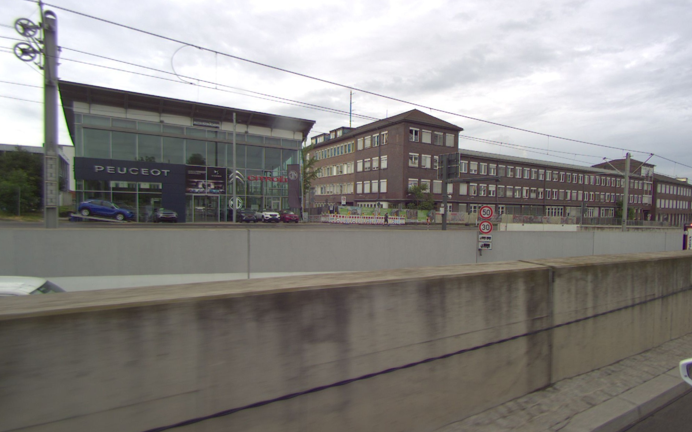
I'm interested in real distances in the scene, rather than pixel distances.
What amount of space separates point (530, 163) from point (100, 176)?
74.1 metres

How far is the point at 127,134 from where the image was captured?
3943cm

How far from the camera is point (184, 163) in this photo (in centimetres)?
3907

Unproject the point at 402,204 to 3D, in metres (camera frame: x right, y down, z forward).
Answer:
(8.44, -1.59, 53.44)

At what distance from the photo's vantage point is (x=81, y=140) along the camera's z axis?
34.2m

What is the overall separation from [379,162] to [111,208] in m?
40.0

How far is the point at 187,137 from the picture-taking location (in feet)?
139

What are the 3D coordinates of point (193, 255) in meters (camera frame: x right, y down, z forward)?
(-4.35, 1.08, 10.30)

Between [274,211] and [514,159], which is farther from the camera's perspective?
[514,159]

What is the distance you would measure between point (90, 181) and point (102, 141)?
692 cm

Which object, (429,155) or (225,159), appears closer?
(225,159)

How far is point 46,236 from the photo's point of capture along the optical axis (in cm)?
865

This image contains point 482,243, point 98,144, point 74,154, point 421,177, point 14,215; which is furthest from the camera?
point 421,177

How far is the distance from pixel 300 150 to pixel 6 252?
150 feet

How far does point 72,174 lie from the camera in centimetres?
3391

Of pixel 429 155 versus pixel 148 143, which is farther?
pixel 429 155

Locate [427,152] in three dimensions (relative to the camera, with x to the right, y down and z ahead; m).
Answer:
(13.21, -9.86, 58.34)

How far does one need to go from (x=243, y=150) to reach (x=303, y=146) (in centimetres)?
1300

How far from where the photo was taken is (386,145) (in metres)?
59.2

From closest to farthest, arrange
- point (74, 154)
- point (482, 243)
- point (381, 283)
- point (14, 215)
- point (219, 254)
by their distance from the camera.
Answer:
point (219, 254)
point (381, 283)
point (482, 243)
point (14, 215)
point (74, 154)

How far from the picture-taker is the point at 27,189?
30.0 m

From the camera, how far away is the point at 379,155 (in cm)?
6083

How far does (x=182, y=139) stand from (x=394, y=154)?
1232 inches
